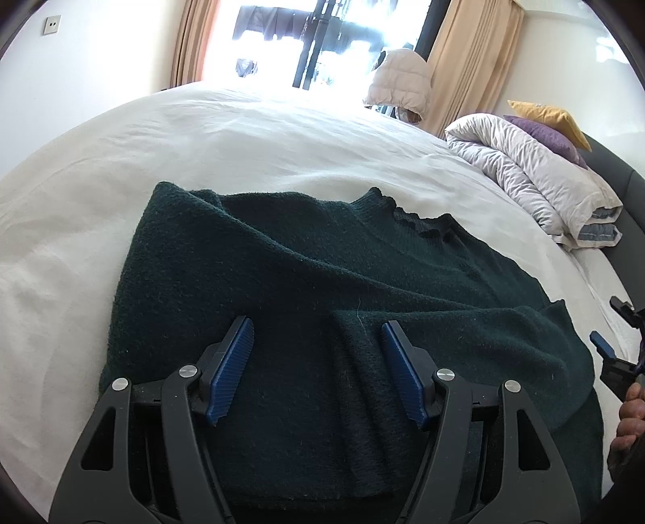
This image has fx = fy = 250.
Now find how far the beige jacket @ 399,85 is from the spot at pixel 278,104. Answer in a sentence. Measured point to point, the spot at pixel 278,104 and the beige jacket @ 399,85 are 1675 mm apart.
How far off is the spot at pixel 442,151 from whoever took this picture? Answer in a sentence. Measured from the camera, the spot at pixel 442,151 is 796 mm away.
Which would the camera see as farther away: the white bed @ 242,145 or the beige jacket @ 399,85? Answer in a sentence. Seen from the camera, of the white bed @ 242,145 and the beige jacket @ 399,85 the further one is the beige jacket.
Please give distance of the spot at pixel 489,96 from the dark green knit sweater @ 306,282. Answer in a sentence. Measured in 3D, the distance from the spot at pixel 489,96 to the dark green knit sweater @ 306,282 is 2573 mm.
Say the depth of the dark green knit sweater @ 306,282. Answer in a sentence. The z-distance from the camera to the dark green knit sweater @ 306,282 is 119 mm.
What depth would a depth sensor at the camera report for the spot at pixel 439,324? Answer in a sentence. The distance between the lens and the spot at pixel 439,324 is 129 mm.
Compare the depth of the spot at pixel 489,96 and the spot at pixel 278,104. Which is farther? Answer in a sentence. Between the spot at pixel 489,96 and the spot at pixel 278,104, the one lying at greater depth is the spot at pixel 489,96.
